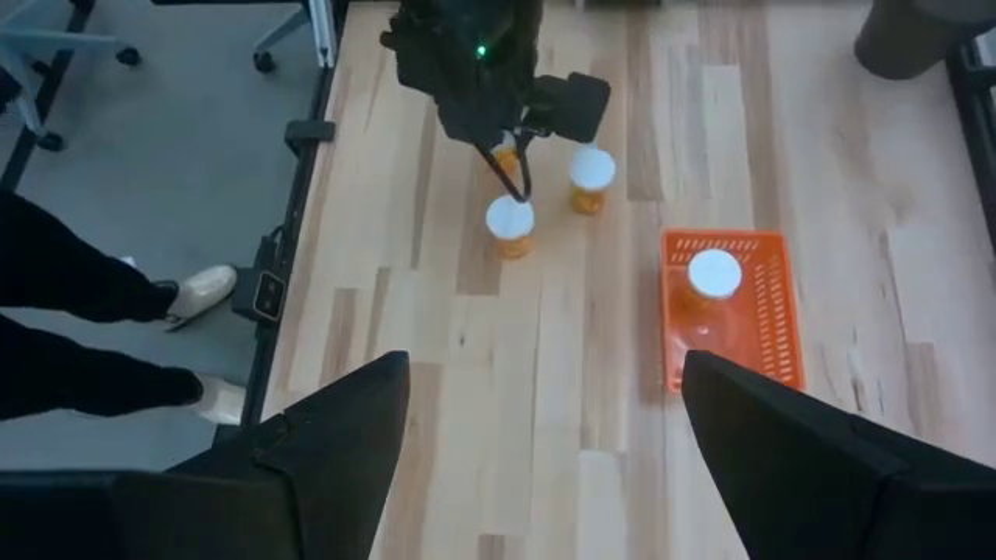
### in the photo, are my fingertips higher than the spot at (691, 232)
no

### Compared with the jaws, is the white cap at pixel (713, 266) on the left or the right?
right

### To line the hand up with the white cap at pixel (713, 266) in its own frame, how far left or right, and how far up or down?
right 17.8 centimeters and down 8.8 centimeters

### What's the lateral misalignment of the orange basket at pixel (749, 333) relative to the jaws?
right 23.1 centimeters

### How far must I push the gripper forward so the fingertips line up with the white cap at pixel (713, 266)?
32.6 centimeters

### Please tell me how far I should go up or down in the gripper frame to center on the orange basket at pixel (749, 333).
down 16.2 centimeters

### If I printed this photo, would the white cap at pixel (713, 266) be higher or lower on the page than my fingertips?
higher

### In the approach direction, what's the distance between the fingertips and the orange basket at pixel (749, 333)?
34.4 centimeters

